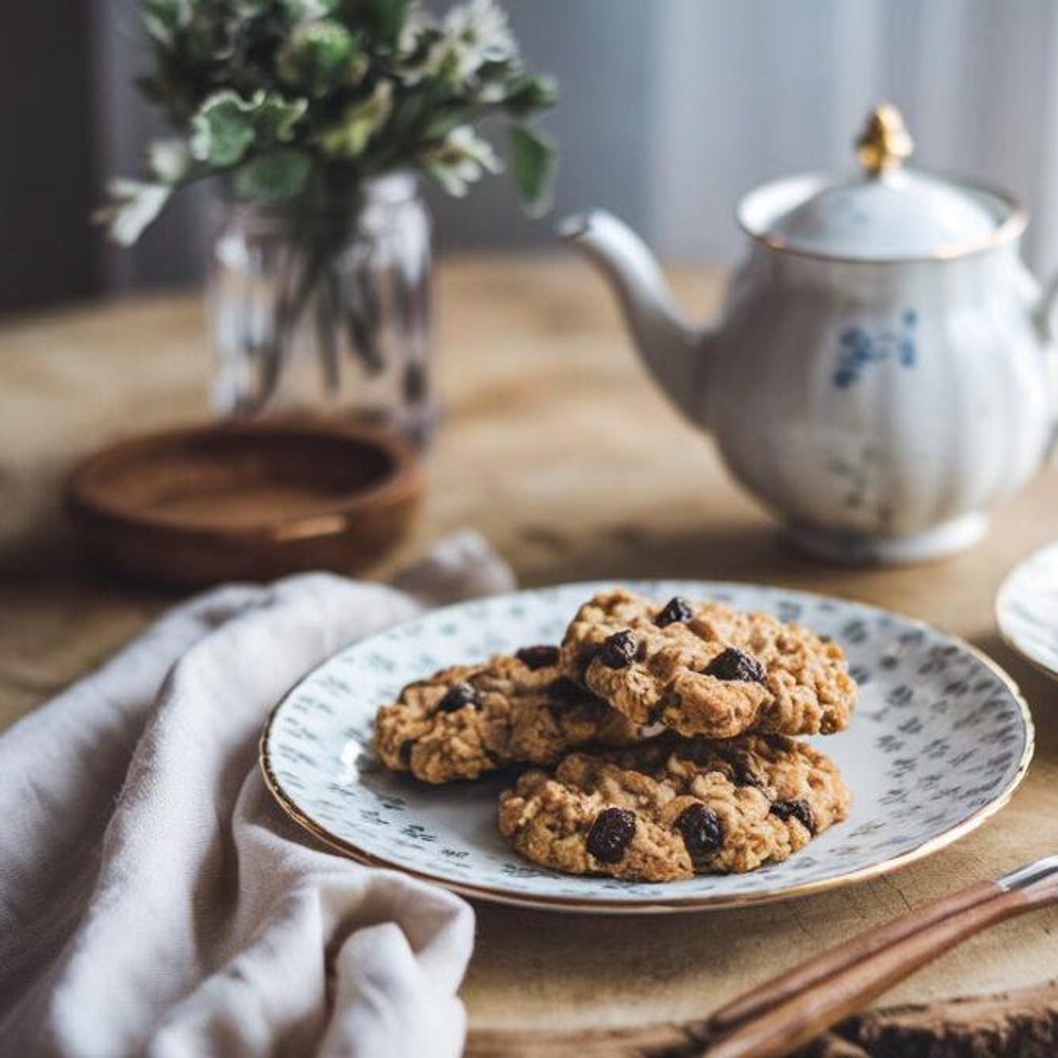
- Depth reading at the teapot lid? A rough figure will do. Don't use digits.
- eight hundred seventy-four millimetres
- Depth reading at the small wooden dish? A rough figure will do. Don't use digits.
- nine hundred fifty-seven millimetres
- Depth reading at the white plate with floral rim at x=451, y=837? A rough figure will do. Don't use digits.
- seven hundred twenty-nine millimetres
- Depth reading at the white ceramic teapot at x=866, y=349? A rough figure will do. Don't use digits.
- eight hundred sixty-nine millimetres
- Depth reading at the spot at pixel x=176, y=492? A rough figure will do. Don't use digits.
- nine hundred sixty-four millimetres
